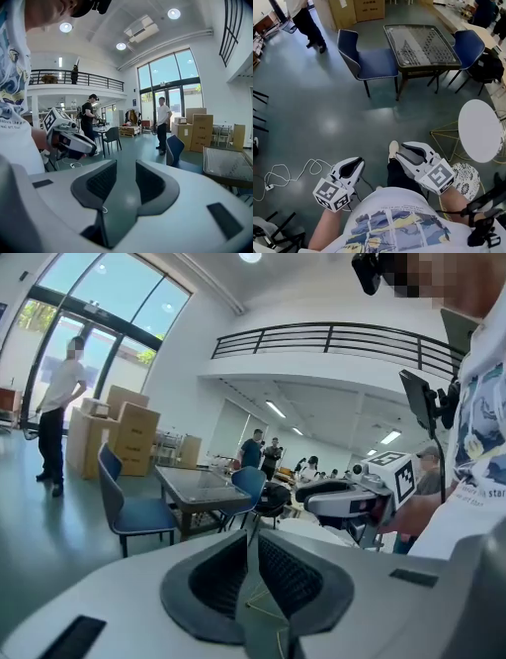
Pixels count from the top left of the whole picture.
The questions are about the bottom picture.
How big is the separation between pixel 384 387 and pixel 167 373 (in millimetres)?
4492

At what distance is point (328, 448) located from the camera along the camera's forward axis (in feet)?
17.73

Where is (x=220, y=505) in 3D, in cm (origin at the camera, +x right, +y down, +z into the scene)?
(-22.2, 34.0, 99.8)

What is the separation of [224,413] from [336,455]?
4431mm

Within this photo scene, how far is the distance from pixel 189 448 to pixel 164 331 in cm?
341.5

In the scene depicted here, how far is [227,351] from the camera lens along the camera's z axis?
3573 millimetres

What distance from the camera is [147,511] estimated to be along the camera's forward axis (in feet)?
2.92

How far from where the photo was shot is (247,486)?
1657mm

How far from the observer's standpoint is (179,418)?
156.72 inches

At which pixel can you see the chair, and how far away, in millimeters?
(132,504), 870 millimeters

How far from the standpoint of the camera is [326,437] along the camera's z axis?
531.0cm

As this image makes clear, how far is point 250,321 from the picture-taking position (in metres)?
3.37

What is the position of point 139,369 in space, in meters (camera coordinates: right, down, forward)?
(-2.838, -2.170, 2.906)

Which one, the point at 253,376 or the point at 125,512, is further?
the point at 253,376

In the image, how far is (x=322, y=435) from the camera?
543.7cm

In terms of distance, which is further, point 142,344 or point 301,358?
point 142,344

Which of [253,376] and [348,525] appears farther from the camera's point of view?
[253,376]

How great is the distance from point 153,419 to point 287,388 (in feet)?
10.06
